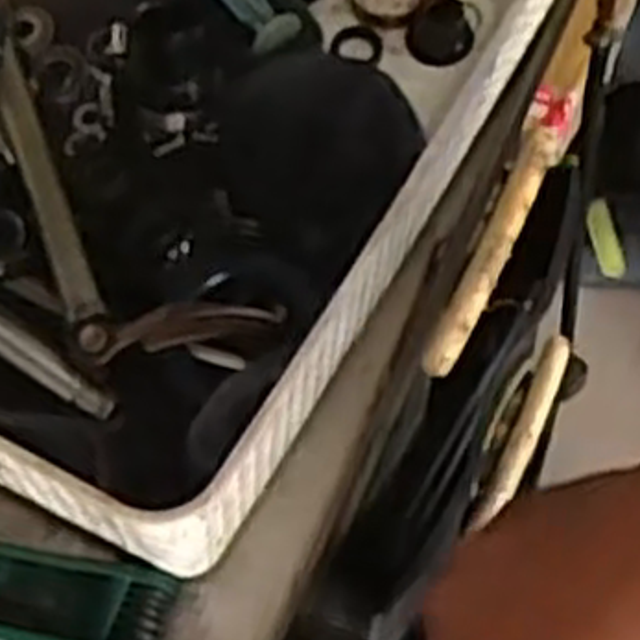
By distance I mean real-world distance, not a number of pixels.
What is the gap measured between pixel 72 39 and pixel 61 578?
238 mm

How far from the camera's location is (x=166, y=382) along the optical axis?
1.575ft

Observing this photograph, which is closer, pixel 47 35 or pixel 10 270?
pixel 10 270

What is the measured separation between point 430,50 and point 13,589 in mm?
269

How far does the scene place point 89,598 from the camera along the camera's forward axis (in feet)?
1.464

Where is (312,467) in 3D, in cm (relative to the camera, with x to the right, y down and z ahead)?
(-0.3, 5.2, 48.1)

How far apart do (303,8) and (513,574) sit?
0.853 ft

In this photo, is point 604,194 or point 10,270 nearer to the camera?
point 10,270

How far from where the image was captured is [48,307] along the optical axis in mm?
500

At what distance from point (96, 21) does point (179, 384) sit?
0.179 m

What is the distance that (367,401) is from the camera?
0.488m

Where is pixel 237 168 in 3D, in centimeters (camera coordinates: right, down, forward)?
(-3.1, -5.6, 51.1)

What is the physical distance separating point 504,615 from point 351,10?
0.275 metres

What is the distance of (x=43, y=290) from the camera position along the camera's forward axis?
49.9 cm

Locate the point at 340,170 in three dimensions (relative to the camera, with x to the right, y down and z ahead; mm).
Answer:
(7, -55, 510)

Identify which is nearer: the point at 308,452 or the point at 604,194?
the point at 308,452

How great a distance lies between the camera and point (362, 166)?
0.510 metres

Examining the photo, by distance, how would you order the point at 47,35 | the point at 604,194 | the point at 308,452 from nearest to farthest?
the point at 308,452 < the point at 47,35 < the point at 604,194

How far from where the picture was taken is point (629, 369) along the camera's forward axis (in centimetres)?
141.8

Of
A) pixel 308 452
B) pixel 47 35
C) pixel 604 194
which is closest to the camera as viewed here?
pixel 308 452

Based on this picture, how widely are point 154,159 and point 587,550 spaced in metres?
0.230

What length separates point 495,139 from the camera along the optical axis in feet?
1.772

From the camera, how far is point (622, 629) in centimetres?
38.6
